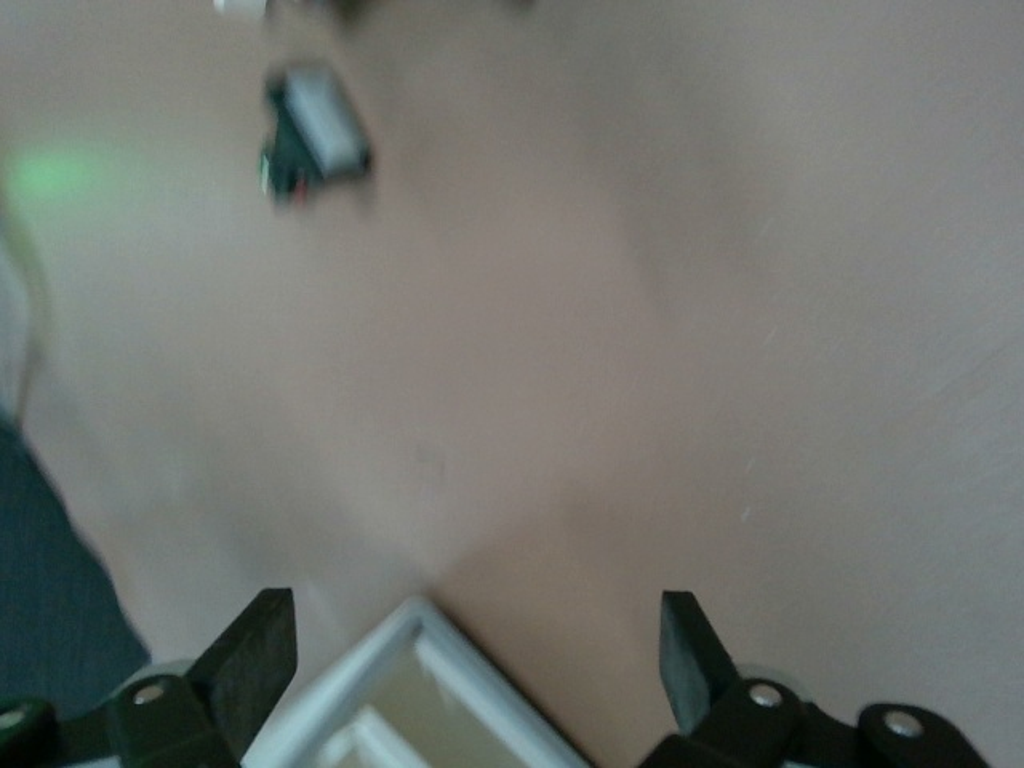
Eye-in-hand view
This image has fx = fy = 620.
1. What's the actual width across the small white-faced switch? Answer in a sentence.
The small white-faced switch has a width of 1.9 inches.
